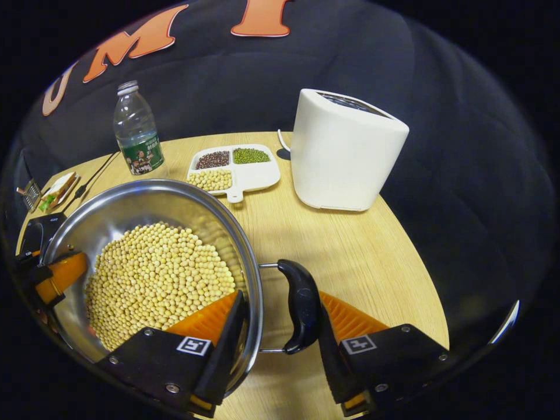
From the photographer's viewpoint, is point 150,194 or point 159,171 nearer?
point 150,194

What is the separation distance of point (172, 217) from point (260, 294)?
0.497 feet

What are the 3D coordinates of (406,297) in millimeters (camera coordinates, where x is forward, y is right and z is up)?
(156, 148, -112)

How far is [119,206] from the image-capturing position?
0.543 ft

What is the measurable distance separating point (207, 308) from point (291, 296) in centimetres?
5.8

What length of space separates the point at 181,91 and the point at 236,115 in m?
0.193

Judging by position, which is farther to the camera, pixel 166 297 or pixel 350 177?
pixel 350 177

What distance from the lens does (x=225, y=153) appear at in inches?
13.26

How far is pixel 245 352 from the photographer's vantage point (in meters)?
0.075

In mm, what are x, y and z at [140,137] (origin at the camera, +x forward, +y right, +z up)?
(171, -176, 107)

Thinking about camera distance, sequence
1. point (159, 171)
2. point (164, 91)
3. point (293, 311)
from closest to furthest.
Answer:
1. point (293, 311)
2. point (159, 171)
3. point (164, 91)

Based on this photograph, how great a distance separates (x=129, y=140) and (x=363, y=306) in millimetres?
348

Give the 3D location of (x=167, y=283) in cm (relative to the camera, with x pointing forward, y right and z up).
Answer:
(14.5, -10.9, -8.1)

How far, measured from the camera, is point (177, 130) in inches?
18.30

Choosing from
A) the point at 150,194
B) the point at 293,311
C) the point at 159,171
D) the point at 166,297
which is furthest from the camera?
the point at 159,171

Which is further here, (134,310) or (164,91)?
(164,91)

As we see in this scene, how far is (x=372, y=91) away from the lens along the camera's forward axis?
1.403ft

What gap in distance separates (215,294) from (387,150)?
24.1cm

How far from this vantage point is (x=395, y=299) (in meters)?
0.155

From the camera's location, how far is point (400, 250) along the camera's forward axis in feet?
0.682

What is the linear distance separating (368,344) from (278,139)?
465 millimetres

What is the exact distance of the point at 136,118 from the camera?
0.154 meters

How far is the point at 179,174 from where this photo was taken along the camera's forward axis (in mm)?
298
